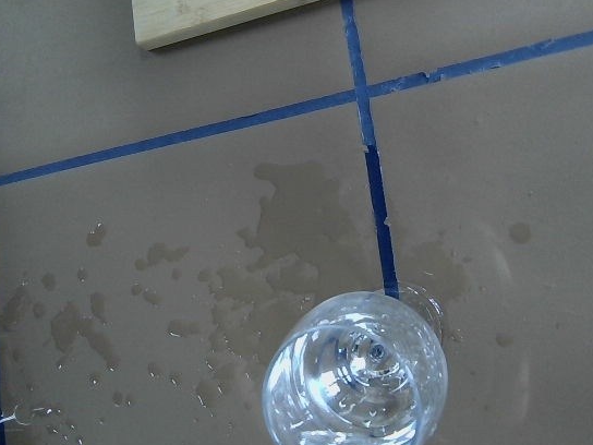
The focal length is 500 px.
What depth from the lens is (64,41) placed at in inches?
19.31

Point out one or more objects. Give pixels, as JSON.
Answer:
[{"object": "glass", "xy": [359, 383]}]

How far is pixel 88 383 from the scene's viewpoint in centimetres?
46.0

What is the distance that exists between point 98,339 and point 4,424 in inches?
5.54

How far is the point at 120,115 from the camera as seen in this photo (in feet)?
1.53

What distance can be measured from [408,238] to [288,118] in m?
0.14

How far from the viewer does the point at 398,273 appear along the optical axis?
38.1 centimetres

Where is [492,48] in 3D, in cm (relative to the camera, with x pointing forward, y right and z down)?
(37.0, 14.3, -12.7)

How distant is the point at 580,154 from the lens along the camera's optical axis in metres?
0.35

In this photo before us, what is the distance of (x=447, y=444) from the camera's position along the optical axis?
364mm

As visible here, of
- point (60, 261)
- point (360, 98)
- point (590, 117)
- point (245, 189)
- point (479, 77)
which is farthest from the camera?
point (60, 261)

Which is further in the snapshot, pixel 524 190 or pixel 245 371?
pixel 245 371

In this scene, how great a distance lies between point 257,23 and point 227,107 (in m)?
0.07

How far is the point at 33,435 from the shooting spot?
0.48m

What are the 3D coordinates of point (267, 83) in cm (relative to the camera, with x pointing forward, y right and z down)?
(42.2, -2.4, -11.7)

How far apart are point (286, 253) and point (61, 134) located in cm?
25.7

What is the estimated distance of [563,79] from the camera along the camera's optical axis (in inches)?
13.95
